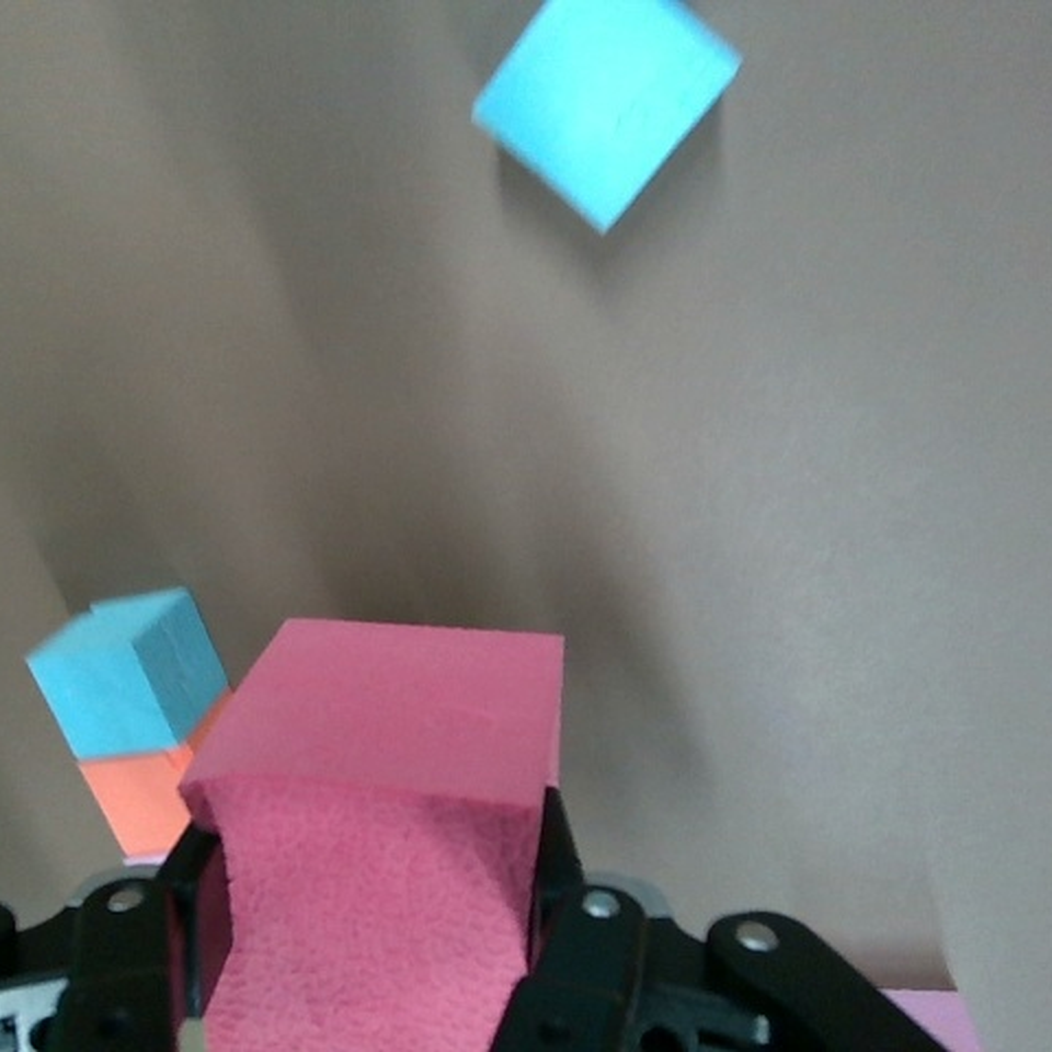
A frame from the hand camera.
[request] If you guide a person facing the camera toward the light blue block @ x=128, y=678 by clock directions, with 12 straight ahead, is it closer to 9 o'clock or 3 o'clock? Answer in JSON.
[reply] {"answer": "3 o'clock"}
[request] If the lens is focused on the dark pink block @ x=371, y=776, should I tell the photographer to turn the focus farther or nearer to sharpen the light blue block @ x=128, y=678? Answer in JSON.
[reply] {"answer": "farther"}
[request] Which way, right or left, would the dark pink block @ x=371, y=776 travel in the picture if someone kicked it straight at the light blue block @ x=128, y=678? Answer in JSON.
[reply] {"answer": "left"}
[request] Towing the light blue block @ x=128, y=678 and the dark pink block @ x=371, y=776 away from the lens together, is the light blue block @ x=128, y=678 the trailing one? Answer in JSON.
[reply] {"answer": "no"}
